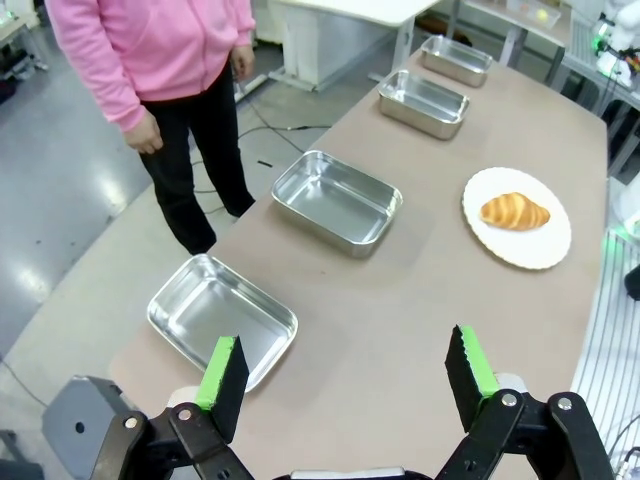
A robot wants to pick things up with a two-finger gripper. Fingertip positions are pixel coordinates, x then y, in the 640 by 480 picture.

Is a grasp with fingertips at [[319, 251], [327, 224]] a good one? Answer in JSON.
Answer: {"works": true}

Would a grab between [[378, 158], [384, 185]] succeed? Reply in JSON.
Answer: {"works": false, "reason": "misses"}

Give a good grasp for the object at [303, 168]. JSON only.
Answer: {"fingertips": [[371, 227], [398, 234]]}

